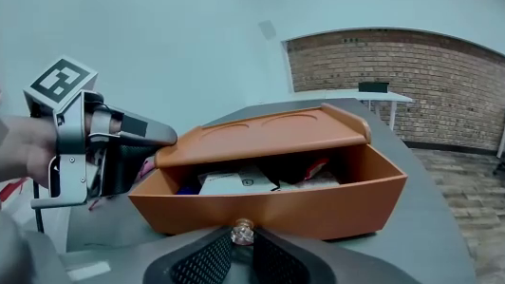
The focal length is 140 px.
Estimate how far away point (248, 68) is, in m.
1.063
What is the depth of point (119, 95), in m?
0.397
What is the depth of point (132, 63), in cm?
41.0
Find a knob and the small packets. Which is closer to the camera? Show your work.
Knob: pixel (242, 230), depth ≈ 8.5 cm
Small packets: pixel (233, 179), depth ≈ 14.0 cm
Depths: 8.5 < 14.0
Closer: knob
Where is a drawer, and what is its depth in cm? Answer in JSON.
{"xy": [331, 203], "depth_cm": 7.7}
